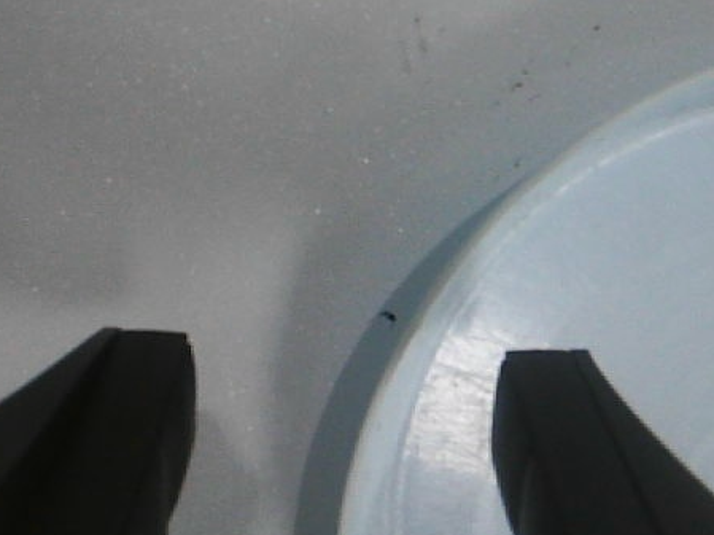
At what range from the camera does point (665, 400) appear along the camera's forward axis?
0.168 m

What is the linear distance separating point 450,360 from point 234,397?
43 millimetres

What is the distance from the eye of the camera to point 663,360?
16.5 centimetres

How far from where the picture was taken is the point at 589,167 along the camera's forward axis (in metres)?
0.150

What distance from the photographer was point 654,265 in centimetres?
15.9

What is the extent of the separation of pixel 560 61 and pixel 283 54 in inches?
2.06

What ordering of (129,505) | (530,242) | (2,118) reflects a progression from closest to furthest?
(129,505)
(2,118)
(530,242)

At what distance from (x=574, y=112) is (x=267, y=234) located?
0.063 metres

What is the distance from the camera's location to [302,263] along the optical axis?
0.481 ft

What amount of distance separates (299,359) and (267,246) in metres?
0.023

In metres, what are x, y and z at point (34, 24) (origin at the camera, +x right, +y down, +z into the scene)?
(-0.054, -0.040, 0.128)

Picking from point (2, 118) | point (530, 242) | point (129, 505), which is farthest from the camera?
point (530, 242)

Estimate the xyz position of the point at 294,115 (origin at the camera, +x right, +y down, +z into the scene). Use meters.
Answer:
(-0.011, -0.027, 0.140)

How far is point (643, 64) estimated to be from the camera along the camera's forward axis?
148 millimetres

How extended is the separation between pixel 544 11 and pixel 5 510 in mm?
118

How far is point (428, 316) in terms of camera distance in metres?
0.153

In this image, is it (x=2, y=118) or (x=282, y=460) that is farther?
(x=282, y=460)

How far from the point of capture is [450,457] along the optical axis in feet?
0.531

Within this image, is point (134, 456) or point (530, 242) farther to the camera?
point (530, 242)

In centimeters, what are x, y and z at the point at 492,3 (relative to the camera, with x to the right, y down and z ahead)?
(2.5, -4.8, 14.1)

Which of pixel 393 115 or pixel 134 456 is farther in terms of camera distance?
pixel 393 115

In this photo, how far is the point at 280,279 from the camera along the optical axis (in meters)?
0.147

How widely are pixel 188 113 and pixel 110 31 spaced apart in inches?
0.73
